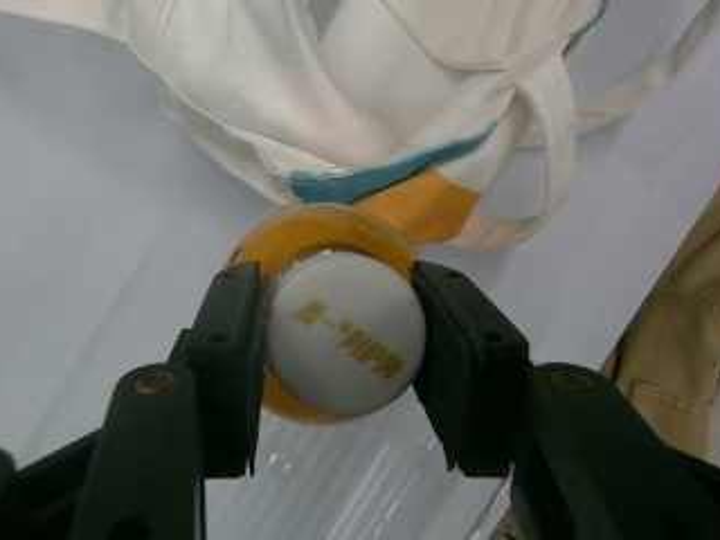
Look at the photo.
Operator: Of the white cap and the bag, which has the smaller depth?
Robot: the white cap
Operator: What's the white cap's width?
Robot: about 0.03 meters
